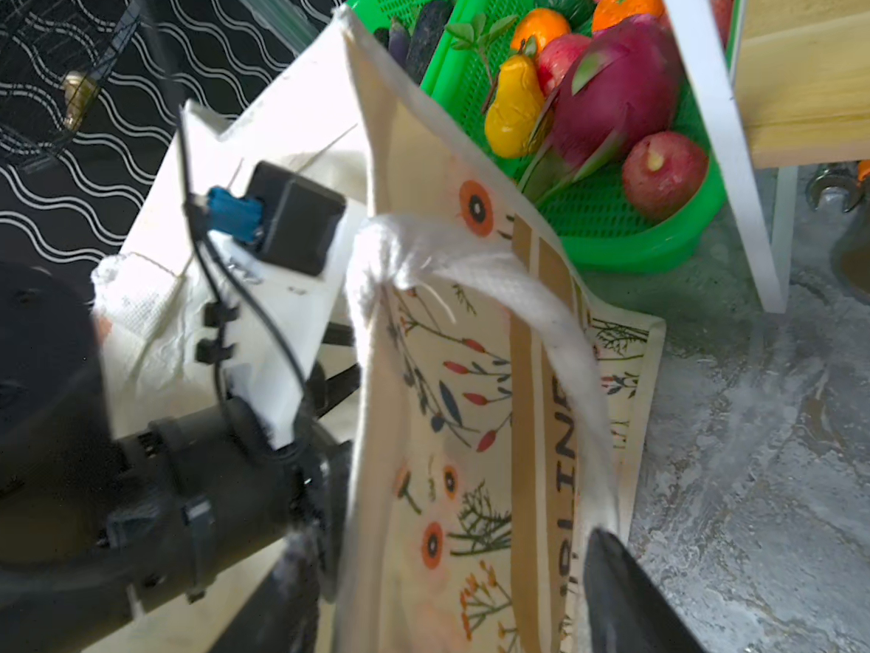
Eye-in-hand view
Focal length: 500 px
I'm aiming for the dragon fruit: left or right from here? Tell me briefly.
My answer: right.

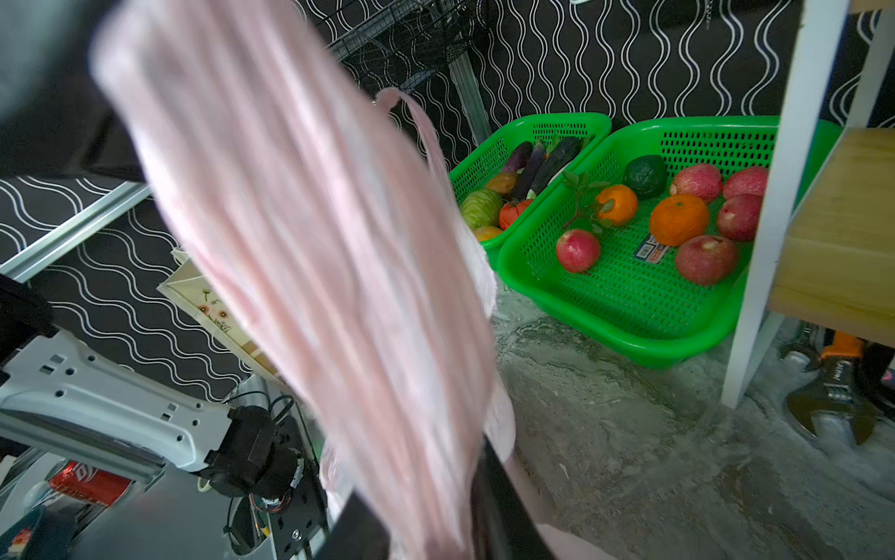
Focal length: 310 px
I'm aiming for the red apple located at (706, 259): left or right from here? Tell me briefly.
My answer: right.

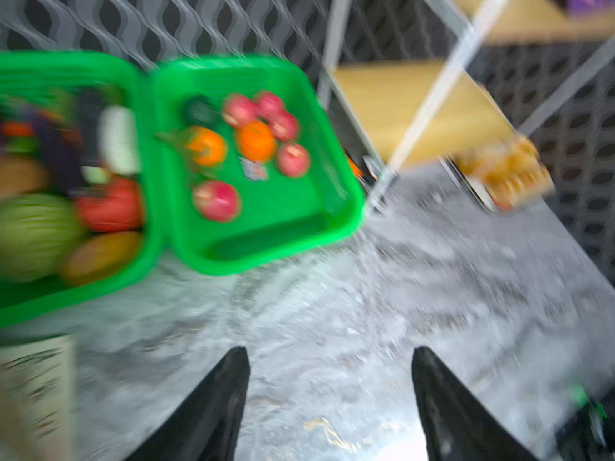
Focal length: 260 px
I'm aiming for the cabbage: left or right from here? Tell me briefly.
My answer: left.

